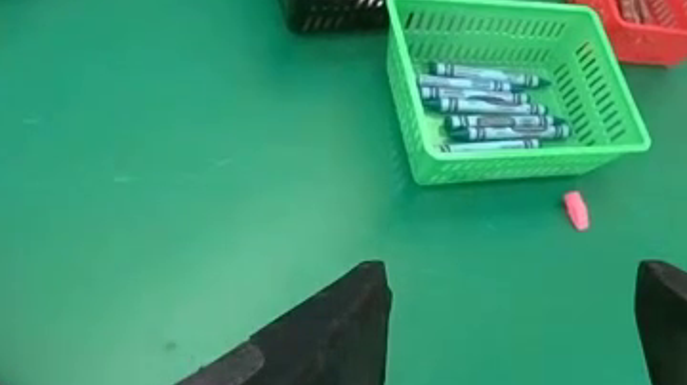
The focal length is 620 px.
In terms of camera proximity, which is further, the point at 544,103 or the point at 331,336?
the point at 544,103

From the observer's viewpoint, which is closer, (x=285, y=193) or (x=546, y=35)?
(x=285, y=193)

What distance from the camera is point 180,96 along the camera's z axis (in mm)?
373

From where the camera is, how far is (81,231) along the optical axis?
329 mm

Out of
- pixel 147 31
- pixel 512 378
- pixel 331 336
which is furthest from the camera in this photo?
pixel 147 31

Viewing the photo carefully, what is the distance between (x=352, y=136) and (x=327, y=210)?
0.176 feet

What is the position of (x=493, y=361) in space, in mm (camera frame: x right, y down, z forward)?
(85, 96, 341)

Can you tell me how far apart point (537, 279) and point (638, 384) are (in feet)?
0.291

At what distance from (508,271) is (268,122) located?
0.170 metres

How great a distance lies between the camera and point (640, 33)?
424 millimetres

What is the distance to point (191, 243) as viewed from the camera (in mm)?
337

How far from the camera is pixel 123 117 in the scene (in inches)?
14.18

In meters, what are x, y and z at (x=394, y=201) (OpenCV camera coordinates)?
(0.031, 0.005, 0.373)

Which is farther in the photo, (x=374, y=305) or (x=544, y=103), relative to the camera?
(x=544, y=103)

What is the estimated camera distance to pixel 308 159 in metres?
0.373

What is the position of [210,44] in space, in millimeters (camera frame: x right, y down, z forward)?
(-78, -90, 394)

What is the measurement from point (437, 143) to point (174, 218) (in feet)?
0.534

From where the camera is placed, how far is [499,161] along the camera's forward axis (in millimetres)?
352

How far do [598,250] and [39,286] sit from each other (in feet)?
1.035

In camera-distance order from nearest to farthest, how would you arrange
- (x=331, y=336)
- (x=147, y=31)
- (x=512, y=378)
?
(x=331, y=336), (x=512, y=378), (x=147, y=31)

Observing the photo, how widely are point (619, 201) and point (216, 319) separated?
27.6cm

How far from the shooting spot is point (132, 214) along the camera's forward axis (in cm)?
33.8

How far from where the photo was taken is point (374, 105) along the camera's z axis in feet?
1.314
